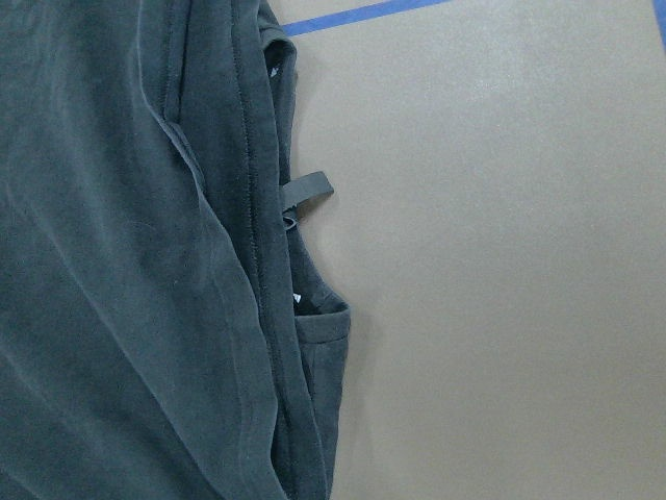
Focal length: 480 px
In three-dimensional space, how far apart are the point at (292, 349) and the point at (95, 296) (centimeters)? 14
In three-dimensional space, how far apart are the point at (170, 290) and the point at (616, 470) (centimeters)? 27
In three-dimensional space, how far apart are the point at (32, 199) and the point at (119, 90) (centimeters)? 10
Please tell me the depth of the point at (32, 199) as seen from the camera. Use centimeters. 34
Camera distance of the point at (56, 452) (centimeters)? 30
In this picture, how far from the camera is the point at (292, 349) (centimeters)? 28
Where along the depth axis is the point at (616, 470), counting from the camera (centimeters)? 24
